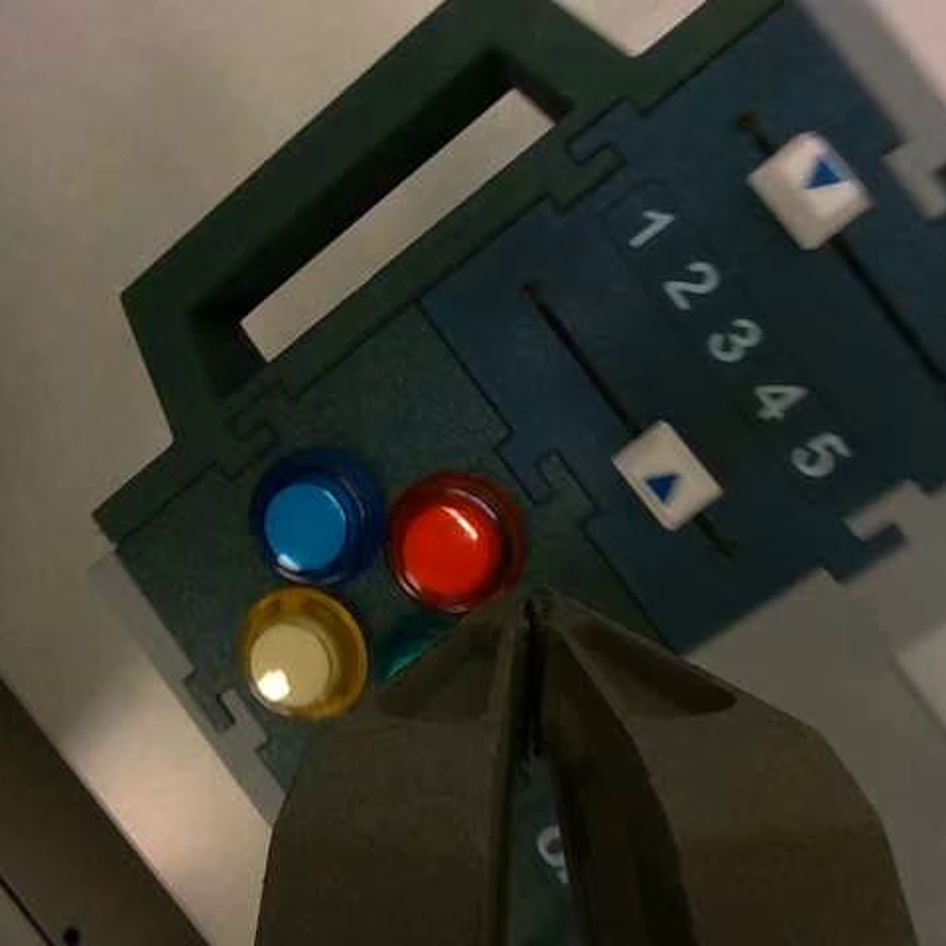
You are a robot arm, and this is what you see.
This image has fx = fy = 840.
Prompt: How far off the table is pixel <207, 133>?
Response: It's 0.0 cm up.

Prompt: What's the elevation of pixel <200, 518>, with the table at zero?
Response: Its height is 8.6 cm.

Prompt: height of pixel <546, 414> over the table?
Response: Its height is 8.7 cm.

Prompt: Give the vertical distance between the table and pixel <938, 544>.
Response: Its height is 8.5 cm.

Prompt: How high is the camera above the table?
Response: It's 27.1 cm up.

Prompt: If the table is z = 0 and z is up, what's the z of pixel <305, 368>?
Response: It's 8.7 cm up.

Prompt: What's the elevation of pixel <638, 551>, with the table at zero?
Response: It's 8.7 cm up.

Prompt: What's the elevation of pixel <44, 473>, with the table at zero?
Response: Its height is 0.0 cm.

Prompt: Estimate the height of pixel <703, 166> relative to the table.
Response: Its height is 8.7 cm.

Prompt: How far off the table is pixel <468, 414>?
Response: It's 8.7 cm up.

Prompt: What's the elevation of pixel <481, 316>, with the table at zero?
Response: It's 8.7 cm up.

